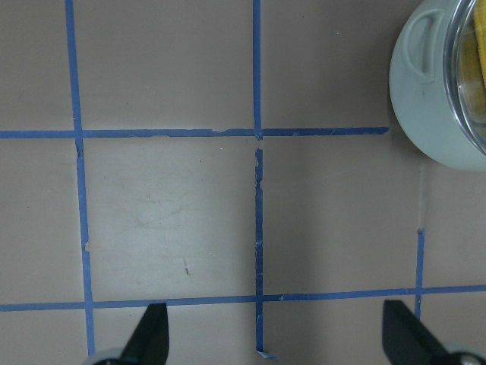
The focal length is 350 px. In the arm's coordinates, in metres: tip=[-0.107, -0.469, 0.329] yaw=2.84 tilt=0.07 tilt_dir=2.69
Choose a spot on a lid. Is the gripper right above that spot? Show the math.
Lid: pixel (466, 64)
Going straight down, the gripper lands at: (238, 197)
Error right in the image ~ 0.285 m
Error up in the image ~ 0.170 m
Image right, in the arm's axes = (cos(yaw), sin(yaw)) = (cos(2.84), sin(2.84)) = (-0.955, 0.297)
Image up, in the arm's axes = (-sin(yaw), cos(yaw)) = (-0.297, -0.955)
Move = error right * image right + error up * image up = 0.285 * (-0.955, 0.297) + 0.170 * (-0.297, -0.955) = (-0.323, -0.078) m
Target = tip + move = (-0.107, -0.469) + (-0.323, -0.078) = (-0.430, -0.547) m
Distance to move = sqrt((-0.323)**2 + (-0.078)**2) = 0.332 m
Lined up (within 0.02 m)? 0.332 >= 0.02, so no
